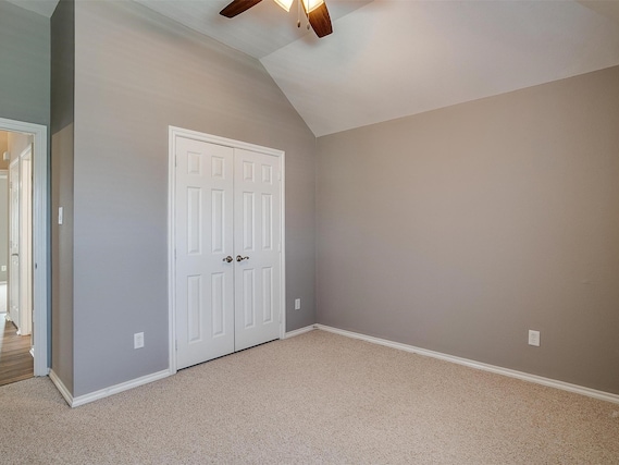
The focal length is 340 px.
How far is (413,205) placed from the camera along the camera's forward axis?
341 centimetres

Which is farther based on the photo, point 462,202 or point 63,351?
point 462,202

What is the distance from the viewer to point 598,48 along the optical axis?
2.35m

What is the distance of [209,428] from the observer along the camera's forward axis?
205cm

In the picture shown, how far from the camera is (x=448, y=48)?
2.69m

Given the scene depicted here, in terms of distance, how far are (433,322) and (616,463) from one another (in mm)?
1593

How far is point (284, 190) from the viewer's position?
12.5 ft

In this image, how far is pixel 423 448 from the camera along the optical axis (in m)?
1.89

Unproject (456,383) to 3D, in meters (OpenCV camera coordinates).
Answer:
(1.17, 1.21, 2.69)

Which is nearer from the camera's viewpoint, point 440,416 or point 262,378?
point 440,416

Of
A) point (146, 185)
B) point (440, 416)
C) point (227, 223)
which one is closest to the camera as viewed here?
point (440, 416)

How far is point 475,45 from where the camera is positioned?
8.51ft

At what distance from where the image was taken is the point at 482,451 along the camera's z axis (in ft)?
6.11

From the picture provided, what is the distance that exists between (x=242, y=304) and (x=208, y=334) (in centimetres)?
45

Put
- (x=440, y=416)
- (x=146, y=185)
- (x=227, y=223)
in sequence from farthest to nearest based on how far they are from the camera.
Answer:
(x=227, y=223) > (x=146, y=185) > (x=440, y=416)

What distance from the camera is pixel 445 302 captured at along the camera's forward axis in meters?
3.22

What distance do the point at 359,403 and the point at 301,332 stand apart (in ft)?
5.51

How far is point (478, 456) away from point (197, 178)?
2821 mm

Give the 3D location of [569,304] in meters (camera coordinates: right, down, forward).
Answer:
(2.00, 0.55, 2.62)

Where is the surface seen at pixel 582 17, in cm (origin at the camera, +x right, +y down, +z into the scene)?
(177, -139, 221)

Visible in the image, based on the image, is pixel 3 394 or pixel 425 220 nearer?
pixel 3 394

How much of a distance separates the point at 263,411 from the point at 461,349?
1925 mm

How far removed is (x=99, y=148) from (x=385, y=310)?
3.00 meters
